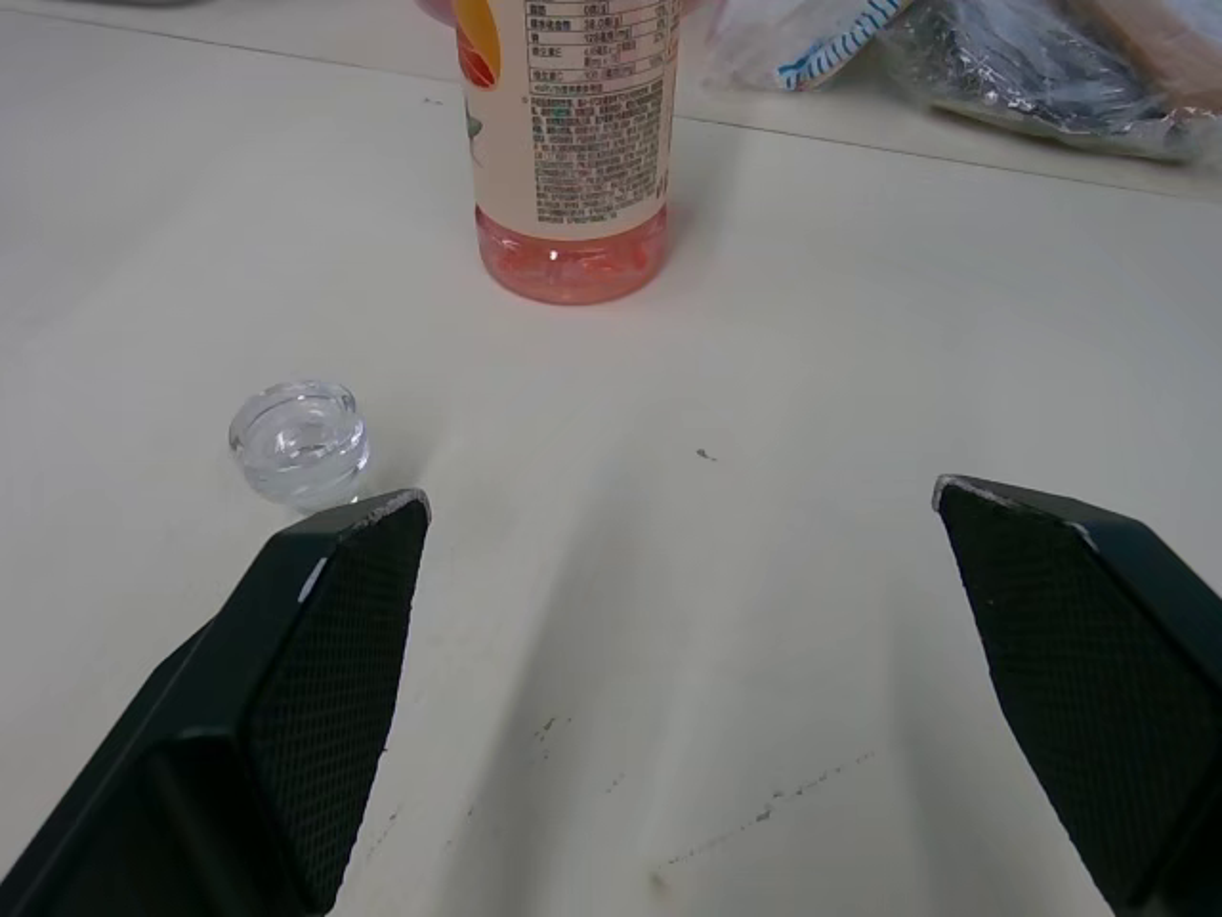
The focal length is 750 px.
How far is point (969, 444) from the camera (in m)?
0.197
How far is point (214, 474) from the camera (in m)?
0.185
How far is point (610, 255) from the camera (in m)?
0.226
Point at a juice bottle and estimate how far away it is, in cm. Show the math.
Pixel: (569, 144)
Opposite edges: (470, 152), (669, 152)
Apparent span = 669 - 470 = 199 px
Physical span ~ 5.7 cm
Distance from the camera = focal length * physical span / apparent span = 750 * 5.7 / 199 = 21.5 cm
